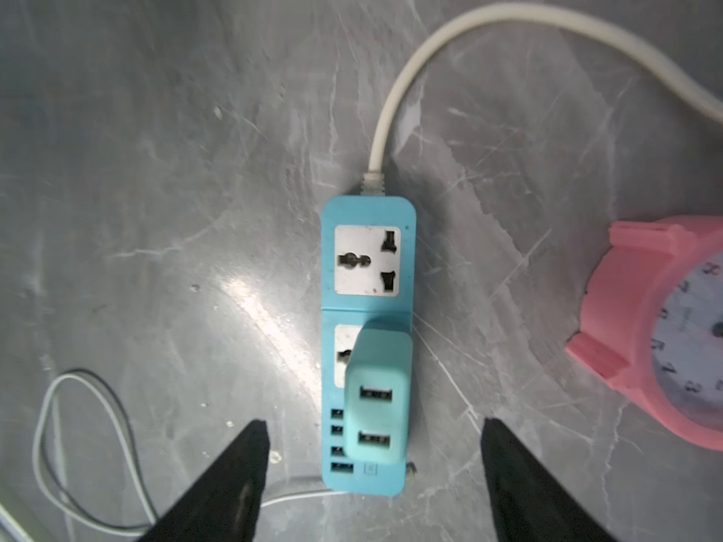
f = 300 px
Find the distance between the surface at 720,461 and the camera. I need it in millimeters. Leave out the unit. -> 181
Could you estimate how far the surface at 371,118 is from the camera, in millimeters? Leave out the unit. -> 167
Quick one: the surface at 353,316 or the surface at 185,226, which is farther out from the camera? -> surface at 185,226
Could you estimate how far the surface at 251,200 is from the camera, in millimeters? Leave out the unit. -> 181
Give me the depth of the surface at 355,39. I need it in millimeters. Leave out the unit. -> 161
How far back from the lens is the surface at 425,404, in millimeters? Leave out the unit. -> 192
How long would a straight line from the surface at 353,316 to the surface at 185,226 be, in millimeters? Leave out the unit. -> 118
